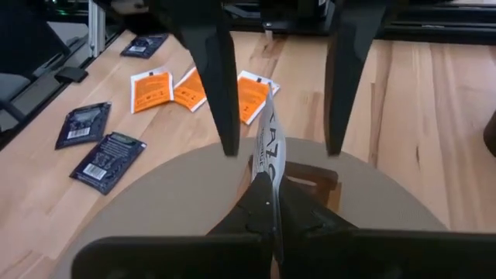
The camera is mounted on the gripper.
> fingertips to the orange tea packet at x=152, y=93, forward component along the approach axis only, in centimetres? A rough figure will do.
28
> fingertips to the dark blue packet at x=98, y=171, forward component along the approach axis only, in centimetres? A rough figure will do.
17
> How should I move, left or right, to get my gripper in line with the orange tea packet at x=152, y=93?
left
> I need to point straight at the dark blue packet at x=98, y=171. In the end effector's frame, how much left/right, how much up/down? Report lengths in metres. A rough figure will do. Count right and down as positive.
(-0.19, 0.08)
